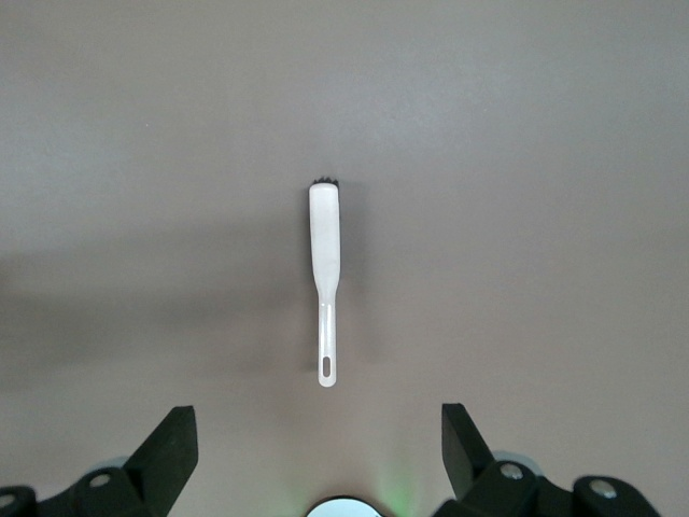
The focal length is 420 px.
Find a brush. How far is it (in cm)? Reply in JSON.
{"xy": [324, 249], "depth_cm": 58.1}
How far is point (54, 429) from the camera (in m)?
0.688
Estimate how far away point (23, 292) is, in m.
0.633
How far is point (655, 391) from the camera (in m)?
0.678
